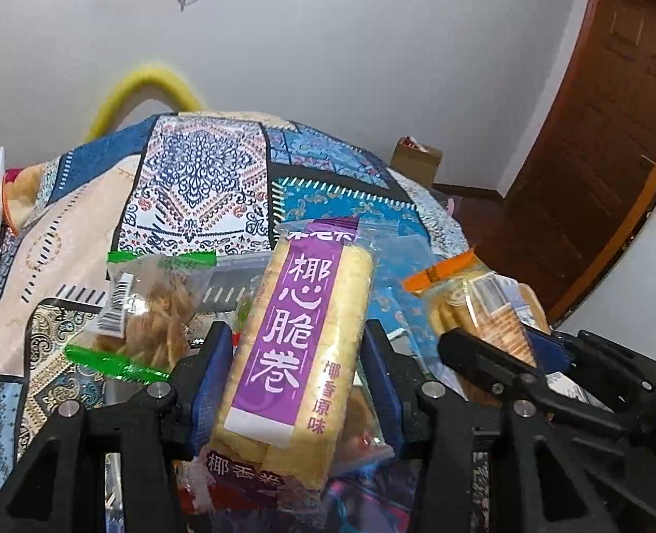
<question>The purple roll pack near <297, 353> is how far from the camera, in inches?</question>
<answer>4.0</answer>
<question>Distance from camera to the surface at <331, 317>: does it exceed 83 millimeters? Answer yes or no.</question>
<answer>yes</answer>
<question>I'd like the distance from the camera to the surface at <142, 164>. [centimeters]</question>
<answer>33.0</answer>
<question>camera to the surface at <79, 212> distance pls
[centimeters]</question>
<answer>27.9</answer>
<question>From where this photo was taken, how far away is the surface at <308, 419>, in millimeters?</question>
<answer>91</answer>
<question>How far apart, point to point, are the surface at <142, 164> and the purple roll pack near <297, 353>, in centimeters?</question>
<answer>35.0</answer>
